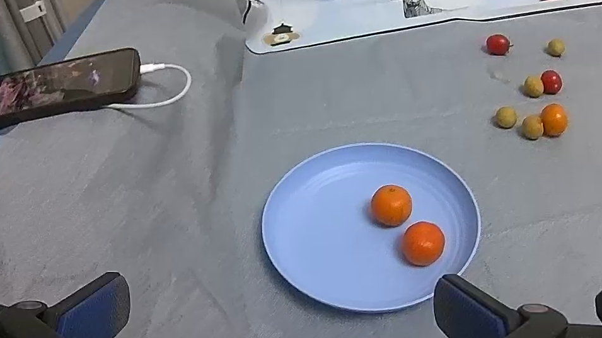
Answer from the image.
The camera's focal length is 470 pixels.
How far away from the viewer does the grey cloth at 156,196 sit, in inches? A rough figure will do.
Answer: 14 inches
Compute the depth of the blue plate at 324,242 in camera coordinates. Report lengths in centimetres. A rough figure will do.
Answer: 42 centimetres
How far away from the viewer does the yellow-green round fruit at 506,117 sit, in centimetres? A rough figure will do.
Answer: 51 centimetres
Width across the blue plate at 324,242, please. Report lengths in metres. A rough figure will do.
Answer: 0.20 metres
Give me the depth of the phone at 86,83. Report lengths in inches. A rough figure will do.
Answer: 15 inches
